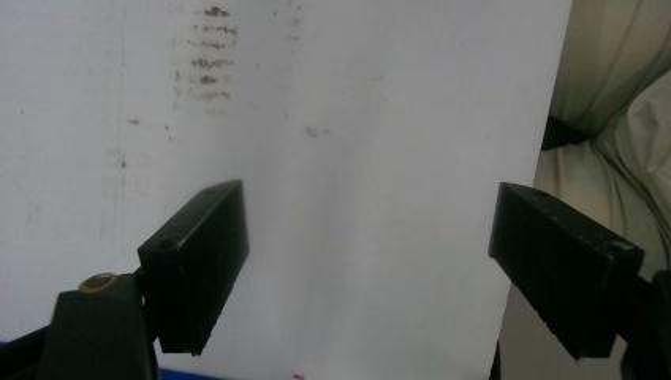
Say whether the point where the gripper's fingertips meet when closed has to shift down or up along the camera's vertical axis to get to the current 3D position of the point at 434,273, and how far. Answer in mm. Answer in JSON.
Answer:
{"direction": "down", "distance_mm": 53}

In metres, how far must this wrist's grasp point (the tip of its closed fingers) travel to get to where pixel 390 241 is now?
0.142

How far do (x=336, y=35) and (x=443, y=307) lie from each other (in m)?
0.210

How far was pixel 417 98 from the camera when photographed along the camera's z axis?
0.782ft

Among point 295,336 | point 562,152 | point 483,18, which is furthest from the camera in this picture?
point 562,152

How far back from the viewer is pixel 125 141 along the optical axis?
24.2cm

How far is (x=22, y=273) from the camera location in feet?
0.831

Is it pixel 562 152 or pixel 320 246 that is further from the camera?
pixel 562 152

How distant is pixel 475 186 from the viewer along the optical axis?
245 millimetres

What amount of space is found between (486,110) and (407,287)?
0.455 ft

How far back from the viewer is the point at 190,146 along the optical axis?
0.242 meters

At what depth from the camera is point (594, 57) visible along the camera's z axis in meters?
0.358

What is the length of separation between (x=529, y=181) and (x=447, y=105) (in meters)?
0.081

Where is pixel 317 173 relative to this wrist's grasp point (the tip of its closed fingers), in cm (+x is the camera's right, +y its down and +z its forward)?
(-2.3, -1.9, 13.1)

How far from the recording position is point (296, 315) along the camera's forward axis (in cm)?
25.6

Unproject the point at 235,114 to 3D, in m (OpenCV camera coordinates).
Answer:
(-0.070, -0.053, 0.240)

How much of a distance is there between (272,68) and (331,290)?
164 millimetres

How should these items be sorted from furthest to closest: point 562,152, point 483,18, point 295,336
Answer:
point 562,152, point 295,336, point 483,18

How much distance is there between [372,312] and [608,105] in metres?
0.358

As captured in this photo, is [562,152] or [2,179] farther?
[562,152]

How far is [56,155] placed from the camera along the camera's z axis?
0.799 ft

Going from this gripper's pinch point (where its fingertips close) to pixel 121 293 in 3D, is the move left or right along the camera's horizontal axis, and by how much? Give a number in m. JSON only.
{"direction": "left", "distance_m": 0.050}

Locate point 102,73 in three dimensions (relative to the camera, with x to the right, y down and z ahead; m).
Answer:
(-0.163, -0.081, 0.237)

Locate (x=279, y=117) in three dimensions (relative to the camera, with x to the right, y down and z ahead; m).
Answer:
(-0.039, -0.050, 0.240)

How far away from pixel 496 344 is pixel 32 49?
0.395 m

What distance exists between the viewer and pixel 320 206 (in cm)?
24.7
